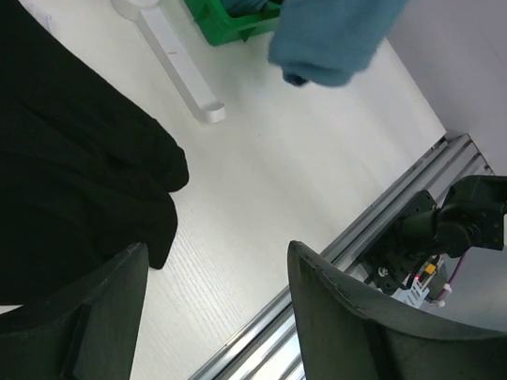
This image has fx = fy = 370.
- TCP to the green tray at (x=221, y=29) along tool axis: 0.37 metres
